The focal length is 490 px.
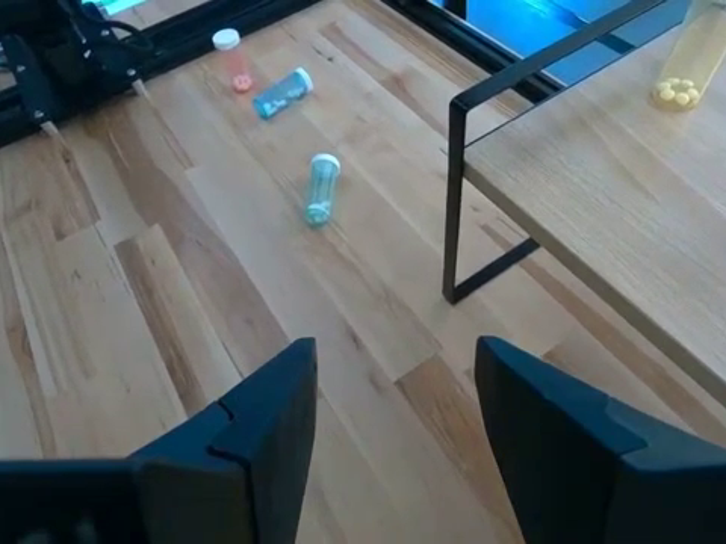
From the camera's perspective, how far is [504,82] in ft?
0.74

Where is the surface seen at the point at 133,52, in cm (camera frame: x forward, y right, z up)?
(56.1, -26.5, 25.5)

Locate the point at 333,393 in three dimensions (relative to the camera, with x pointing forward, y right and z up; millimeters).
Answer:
(339, -20, -84)

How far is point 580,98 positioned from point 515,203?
8.4cm

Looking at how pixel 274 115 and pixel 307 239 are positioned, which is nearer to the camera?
pixel 307 239

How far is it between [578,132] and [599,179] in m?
0.03

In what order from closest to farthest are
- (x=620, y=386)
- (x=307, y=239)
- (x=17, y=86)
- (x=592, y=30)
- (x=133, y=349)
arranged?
(x=592, y=30) → (x=620, y=386) → (x=133, y=349) → (x=307, y=239) → (x=17, y=86)

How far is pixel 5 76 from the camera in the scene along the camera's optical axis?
59.5 centimetres

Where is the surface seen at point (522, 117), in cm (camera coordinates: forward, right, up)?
(26.0, 8.5, 8.2)

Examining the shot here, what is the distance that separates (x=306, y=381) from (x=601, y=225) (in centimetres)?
17.8

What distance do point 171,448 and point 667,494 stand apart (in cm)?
5.6

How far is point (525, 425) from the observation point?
0.08 m

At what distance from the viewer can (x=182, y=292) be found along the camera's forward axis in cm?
39.9

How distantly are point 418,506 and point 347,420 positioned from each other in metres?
0.07

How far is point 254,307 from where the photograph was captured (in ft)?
1.26

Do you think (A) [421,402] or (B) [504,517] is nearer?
(B) [504,517]

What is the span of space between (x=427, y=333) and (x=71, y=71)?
479 mm

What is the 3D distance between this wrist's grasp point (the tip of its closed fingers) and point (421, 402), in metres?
0.23

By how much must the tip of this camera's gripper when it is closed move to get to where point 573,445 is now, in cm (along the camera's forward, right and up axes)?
(-4.2, 2.0, -0.5)

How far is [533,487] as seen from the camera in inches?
3.16

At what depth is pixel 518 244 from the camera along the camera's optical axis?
0.39 m

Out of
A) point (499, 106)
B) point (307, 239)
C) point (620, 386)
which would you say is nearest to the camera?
point (620, 386)

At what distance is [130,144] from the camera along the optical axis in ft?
1.66

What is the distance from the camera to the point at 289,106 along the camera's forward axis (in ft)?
1.69

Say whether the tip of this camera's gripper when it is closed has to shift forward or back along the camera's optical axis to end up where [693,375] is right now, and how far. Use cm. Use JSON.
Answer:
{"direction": "forward", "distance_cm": 7.6}

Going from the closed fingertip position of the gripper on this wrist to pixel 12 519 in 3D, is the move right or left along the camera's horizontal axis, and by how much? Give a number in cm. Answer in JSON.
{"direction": "left", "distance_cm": 3.6}

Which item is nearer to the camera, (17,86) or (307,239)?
(307,239)
